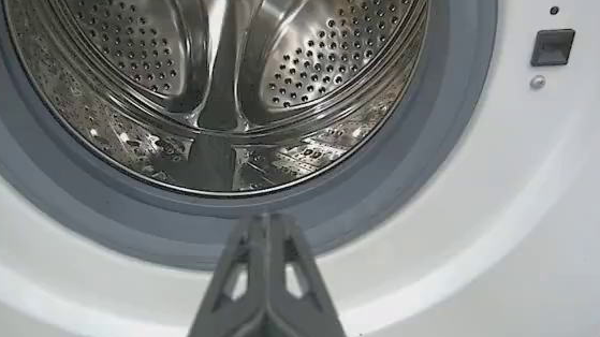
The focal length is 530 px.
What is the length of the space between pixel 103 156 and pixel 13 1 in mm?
142

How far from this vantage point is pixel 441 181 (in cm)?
38.3

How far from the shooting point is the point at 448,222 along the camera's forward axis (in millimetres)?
400

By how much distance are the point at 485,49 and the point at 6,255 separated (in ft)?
1.237

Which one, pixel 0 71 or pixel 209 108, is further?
pixel 209 108

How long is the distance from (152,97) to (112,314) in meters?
0.201

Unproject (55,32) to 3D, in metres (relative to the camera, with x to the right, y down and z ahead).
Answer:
(-0.204, -0.112, 0.431)

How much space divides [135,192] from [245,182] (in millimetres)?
97

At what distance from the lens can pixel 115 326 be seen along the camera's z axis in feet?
1.416

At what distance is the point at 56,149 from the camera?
1.336ft

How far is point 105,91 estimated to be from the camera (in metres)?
0.480

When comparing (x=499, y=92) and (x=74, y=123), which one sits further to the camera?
(x=74, y=123)

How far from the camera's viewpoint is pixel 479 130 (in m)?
0.362

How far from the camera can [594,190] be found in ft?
1.199

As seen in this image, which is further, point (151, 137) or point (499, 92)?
point (151, 137)

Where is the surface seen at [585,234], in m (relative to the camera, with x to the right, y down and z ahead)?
(0.207, 0.049, 0.386)

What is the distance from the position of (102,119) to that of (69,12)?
0.311 feet

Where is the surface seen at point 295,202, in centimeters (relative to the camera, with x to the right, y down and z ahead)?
(-0.5, 2.9, 44.2)

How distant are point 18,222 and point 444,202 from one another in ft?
1.045

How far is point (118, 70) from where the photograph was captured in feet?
1.576

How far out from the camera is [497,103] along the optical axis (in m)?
0.350
